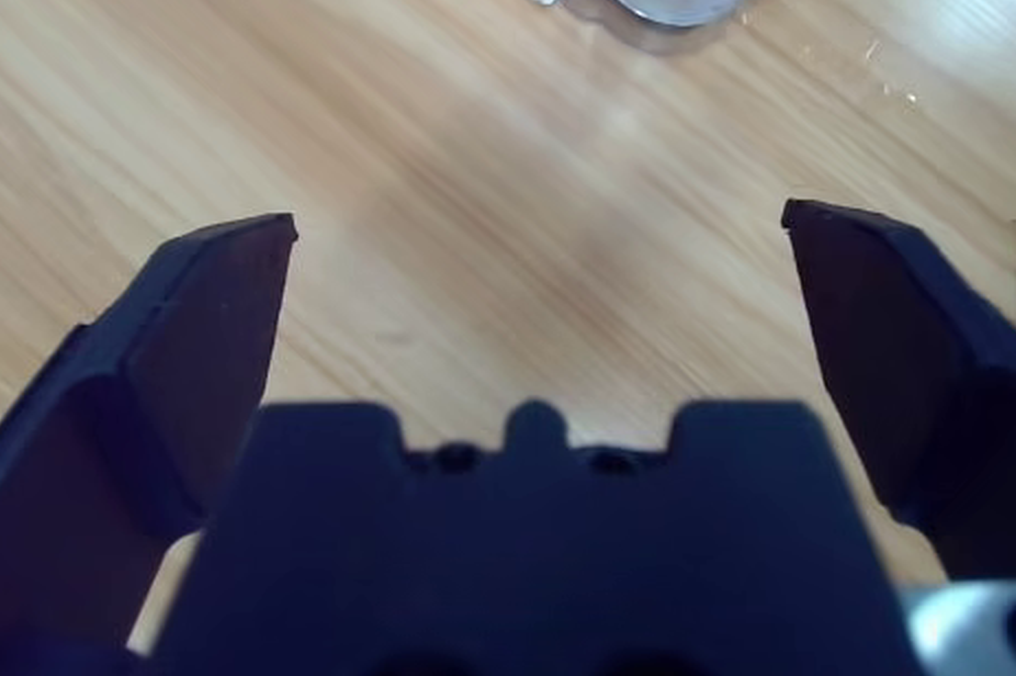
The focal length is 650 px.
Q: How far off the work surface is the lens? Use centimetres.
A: 26.7 cm.
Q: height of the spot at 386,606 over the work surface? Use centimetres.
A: 22.0 cm.
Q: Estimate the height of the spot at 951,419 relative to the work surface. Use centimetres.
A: 18.9 cm.
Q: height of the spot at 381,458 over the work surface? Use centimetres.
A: 21.1 cm.
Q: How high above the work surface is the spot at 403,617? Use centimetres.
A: 22.1 cm.
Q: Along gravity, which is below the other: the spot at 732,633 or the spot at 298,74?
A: The spot at 298,74.
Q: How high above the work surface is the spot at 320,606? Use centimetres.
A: 22.0 cm.
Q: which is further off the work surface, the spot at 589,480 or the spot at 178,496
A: The spot at 589,480.
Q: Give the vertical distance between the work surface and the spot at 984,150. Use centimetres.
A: 0.0 cm.
